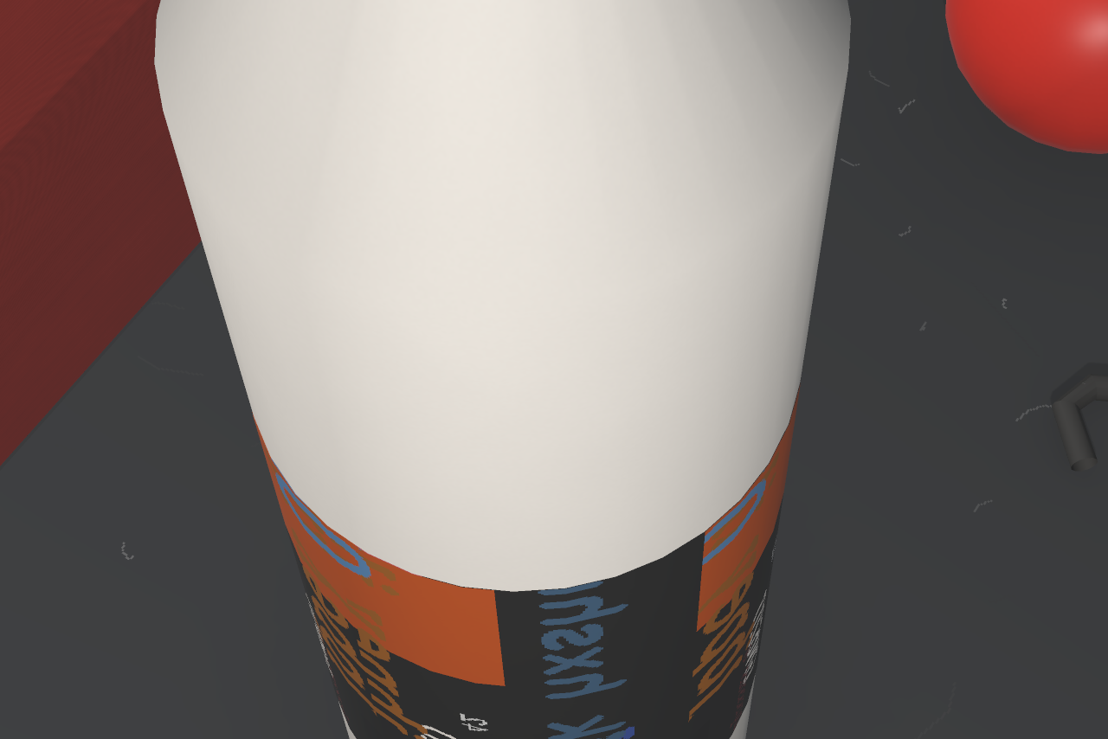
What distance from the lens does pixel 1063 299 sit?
51.8 centimetres

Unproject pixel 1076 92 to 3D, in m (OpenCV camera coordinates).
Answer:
(0.123, -0.065, 0.497)

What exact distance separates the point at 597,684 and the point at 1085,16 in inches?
8.86

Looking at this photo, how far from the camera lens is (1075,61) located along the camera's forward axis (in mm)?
492

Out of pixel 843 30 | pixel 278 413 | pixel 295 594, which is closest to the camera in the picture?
pixel 843 30

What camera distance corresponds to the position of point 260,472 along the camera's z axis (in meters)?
0.499

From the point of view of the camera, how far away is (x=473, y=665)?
13.32 inches

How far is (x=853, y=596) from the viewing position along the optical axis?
0.479 m

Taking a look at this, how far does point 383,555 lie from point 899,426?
217 mm

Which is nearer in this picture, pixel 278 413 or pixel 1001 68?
pixel 278 413

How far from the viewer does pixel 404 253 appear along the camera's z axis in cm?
24.3

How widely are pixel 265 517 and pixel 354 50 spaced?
0.274 meters

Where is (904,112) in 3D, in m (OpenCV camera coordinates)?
(0.091, -0.066, 0.548)

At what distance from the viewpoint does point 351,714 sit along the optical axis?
1.336 ft

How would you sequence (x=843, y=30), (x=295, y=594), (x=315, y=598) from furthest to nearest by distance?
(x=295, y=594) → (x=315, y=598) → (x=843, y=30)

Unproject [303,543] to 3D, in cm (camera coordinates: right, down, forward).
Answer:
(-4.0, 2.8, 34.2)

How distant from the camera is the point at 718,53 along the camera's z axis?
0.240m

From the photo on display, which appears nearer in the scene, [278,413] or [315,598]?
[278,413]

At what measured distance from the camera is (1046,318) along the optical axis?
0.516 meters

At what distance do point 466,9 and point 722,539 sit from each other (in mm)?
124

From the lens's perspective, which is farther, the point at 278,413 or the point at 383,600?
the point at 383,600

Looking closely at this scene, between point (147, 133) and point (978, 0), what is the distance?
0.735 metres
